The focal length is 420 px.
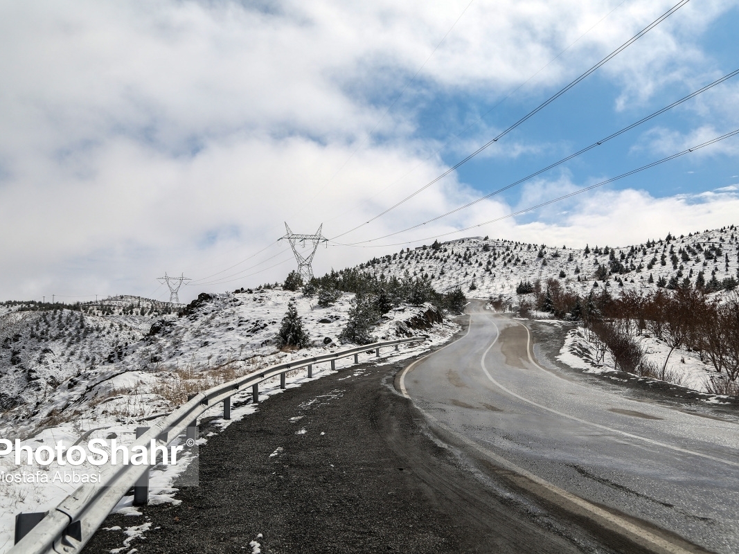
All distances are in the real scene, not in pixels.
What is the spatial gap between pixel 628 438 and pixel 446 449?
2.81 meters

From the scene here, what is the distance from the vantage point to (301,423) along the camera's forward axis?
7398 mm

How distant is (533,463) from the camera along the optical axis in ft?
16.8

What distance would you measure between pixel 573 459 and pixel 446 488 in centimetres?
202

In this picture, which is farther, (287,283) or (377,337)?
(287,283)

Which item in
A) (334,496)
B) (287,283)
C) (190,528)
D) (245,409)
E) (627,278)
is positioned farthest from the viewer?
(627,278)

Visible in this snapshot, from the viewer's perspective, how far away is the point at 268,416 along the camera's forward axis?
317 inches

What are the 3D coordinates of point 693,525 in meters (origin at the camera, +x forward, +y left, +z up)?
(3.42, -2.65, -2.04)

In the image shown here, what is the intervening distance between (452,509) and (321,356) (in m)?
11.3

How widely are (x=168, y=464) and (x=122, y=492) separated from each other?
73.8 inches

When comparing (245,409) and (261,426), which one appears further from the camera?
(245,409)

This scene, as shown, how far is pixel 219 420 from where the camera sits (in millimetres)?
7725

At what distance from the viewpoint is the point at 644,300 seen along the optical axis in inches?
1156

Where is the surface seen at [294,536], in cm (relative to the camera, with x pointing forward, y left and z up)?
(326, 59, -203)

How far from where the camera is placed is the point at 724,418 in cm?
759

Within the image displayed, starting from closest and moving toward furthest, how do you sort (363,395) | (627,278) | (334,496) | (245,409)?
(334,496) → (245,409) → (363,395) → (627,278)

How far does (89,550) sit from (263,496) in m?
1.46

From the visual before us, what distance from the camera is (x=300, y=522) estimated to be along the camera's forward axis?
3.51 m

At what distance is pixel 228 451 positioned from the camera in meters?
5.70

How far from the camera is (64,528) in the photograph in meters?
2.52

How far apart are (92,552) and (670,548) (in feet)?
13.7

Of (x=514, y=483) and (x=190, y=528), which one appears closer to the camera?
(x=190, y=528)

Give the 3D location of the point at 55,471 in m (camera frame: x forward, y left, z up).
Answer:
(4.84, 3.65, -2.27)
